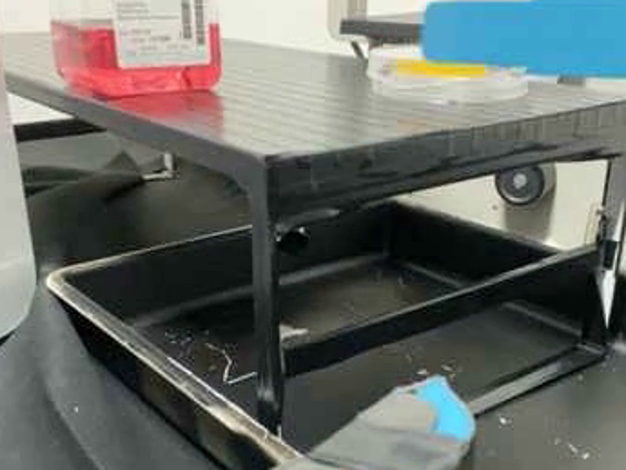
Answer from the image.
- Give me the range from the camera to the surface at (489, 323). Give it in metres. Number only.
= 0.532
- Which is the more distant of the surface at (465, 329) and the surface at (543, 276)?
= surface at (465, 329)
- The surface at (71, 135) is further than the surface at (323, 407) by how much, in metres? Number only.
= 0.505
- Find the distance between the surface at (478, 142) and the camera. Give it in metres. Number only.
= 0.360
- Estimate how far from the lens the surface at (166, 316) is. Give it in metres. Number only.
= 0.541
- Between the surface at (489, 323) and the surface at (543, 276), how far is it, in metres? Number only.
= 0.108
